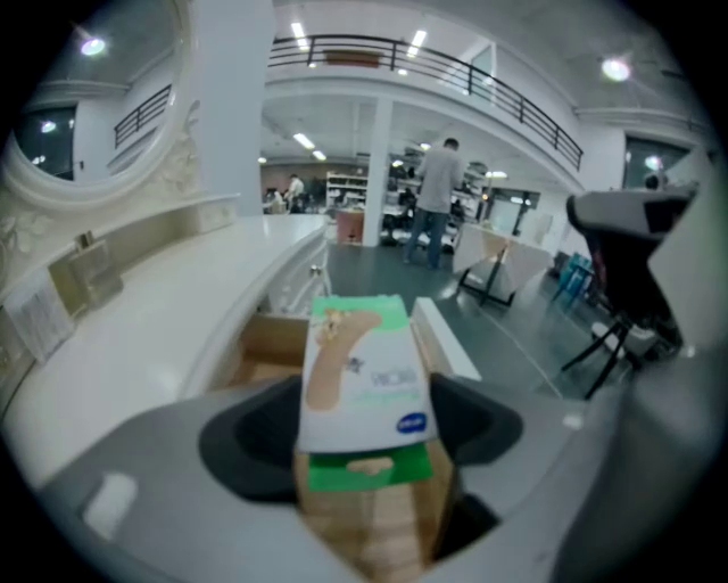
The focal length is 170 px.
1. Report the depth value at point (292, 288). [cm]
Around 31.2 centimeters.
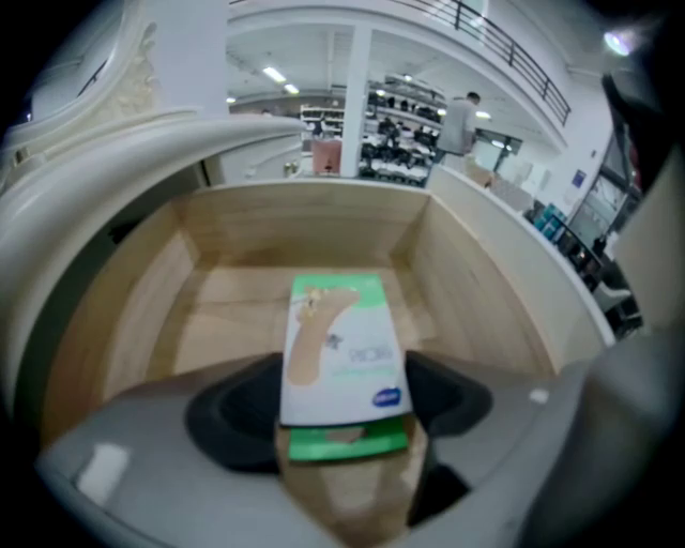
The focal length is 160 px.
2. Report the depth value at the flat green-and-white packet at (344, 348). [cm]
Around 8.6 centimeters.
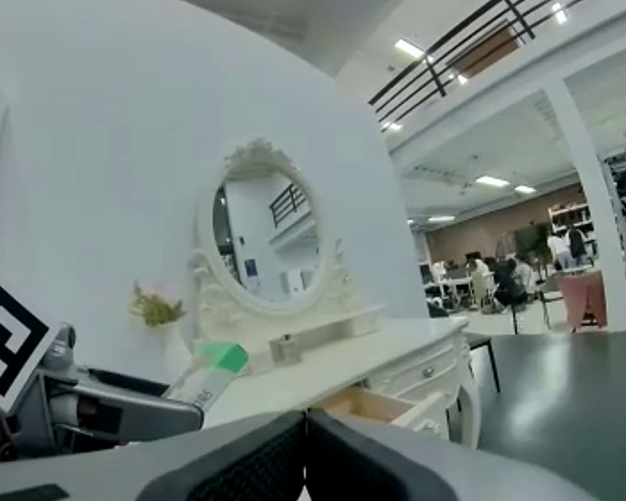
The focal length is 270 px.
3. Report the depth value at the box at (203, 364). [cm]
Around 22.1 centimeters.
